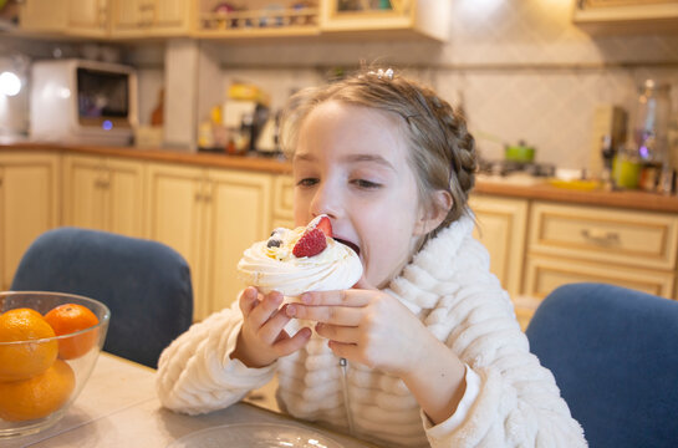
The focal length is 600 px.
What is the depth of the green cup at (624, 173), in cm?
241.6
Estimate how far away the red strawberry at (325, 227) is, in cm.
80.3
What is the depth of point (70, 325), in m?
0.733
